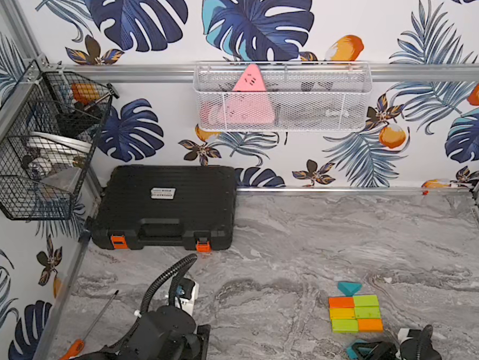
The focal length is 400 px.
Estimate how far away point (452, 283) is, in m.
1.04
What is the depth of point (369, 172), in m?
1.24
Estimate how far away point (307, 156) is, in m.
1.19
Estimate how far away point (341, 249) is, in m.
1.11
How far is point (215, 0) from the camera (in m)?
0.84
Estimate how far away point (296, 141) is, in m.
1.15
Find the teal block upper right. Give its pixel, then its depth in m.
(348, 289), 0.997 m
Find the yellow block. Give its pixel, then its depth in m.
(336, 313), 0.972 m
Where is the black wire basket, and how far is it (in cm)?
(32, 161), 85.2 cm
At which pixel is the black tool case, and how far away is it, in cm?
(142, 207), 112.0 cm
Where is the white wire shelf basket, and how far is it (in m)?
(236, 95), 0.932 m
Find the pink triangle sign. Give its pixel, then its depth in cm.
(249, 103), 91.7 cm
